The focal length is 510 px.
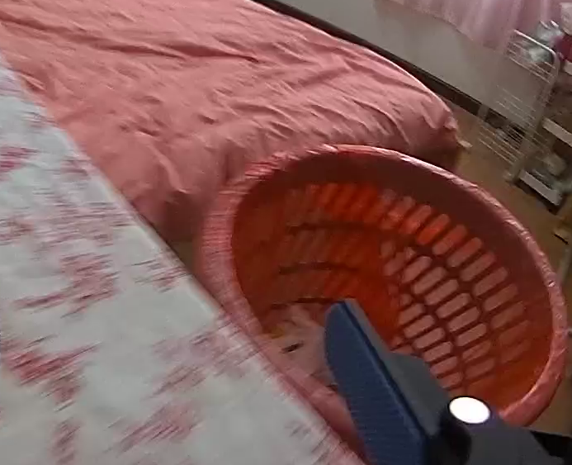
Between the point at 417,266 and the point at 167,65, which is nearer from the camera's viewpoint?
the point at 417,266

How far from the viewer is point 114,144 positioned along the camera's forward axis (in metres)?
0.797

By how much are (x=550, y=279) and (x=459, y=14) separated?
233.7 cm

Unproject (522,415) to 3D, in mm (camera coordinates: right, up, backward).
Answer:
(151, -113, -278)

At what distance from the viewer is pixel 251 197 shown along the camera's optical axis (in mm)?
389

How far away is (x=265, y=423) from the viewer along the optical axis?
232 mm

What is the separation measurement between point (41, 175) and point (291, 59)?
1.032 metres

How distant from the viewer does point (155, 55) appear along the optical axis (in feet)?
3.795

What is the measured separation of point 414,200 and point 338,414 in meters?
0.265

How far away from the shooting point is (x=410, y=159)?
458mm

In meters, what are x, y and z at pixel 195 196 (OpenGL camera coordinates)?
(-0.144, 0.057, -0.803)

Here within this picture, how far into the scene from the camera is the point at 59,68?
100.8cm

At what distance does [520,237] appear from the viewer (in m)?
0.408

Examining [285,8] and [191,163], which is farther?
[285,8]

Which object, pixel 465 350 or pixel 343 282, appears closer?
pixel 465 350

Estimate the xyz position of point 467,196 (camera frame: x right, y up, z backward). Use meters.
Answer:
(0.167, 0.028, -0.444)

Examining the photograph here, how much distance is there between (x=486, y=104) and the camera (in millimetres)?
2295

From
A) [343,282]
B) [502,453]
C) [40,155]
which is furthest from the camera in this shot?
[343,282]

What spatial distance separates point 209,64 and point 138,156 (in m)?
0.452

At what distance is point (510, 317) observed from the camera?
1.335 feet

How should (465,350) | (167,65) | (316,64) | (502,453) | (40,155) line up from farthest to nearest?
(316,64)
(167,65)
(465,350)
(40,155)
(502,453)

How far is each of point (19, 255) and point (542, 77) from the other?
6.790 feet

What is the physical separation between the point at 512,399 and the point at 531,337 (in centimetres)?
6.3
